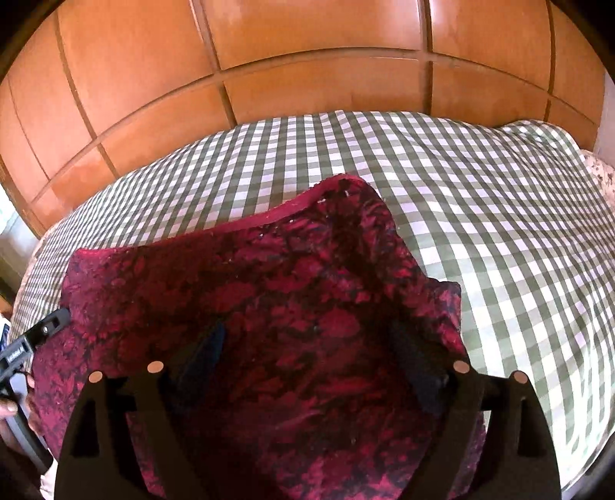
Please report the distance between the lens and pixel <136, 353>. ~0.115 m.
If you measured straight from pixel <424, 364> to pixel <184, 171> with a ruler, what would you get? ~0.415 m.
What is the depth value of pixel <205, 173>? ~0.321 m.
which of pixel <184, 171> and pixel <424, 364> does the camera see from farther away Pixel <184, 171>.
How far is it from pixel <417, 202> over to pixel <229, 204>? ~0.205 m.
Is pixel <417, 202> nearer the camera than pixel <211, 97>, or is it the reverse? Pixel <417, 202>.
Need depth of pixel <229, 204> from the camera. ~0.258 m.
